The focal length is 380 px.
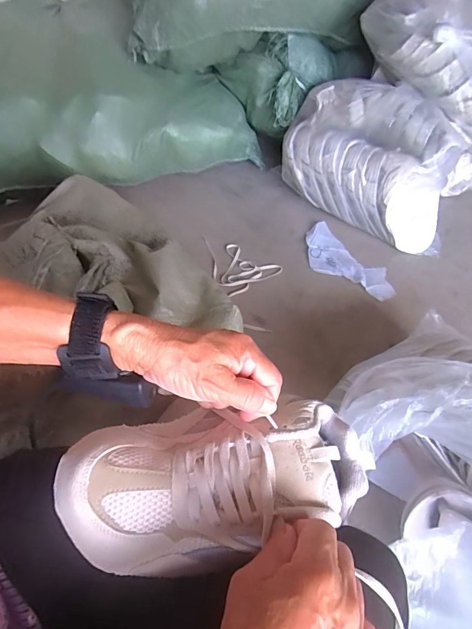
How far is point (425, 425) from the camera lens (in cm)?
47.2

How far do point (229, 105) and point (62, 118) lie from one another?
49.9 cm

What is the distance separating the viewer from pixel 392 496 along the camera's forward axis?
619mm

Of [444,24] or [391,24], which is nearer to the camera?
[444,24]

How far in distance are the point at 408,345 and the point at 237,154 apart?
2.778ft

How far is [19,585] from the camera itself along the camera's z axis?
25.3 centimetres

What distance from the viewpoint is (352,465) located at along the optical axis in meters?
0.313

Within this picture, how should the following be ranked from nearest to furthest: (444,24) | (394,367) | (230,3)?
1. (394,367)
2. (444,24)
3. (230,3)

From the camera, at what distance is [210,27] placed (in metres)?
1.075

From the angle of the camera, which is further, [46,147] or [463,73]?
[46,147]

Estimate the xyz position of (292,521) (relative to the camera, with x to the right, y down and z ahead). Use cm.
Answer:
(4.0, 14.4, 25.2)

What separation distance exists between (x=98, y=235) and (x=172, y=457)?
1.948 ft

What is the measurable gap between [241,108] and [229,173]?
20.8 centimetres

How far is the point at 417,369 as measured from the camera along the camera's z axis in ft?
1.889

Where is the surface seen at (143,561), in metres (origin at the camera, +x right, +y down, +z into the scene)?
(-0.062, 0.172, 0.259)

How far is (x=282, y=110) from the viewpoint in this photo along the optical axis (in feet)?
3.609

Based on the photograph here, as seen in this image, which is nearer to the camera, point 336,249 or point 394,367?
point 394,367

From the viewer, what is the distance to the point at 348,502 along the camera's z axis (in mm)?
311

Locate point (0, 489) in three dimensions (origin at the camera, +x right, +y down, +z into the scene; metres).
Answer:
(-0.172, 0.130, 0.288)

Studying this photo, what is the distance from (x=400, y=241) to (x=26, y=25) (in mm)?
1544

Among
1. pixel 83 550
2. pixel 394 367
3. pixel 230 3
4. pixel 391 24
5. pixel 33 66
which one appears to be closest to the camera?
pixel 83 550

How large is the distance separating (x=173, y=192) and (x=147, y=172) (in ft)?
0.303

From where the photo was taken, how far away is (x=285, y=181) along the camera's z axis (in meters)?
1.169
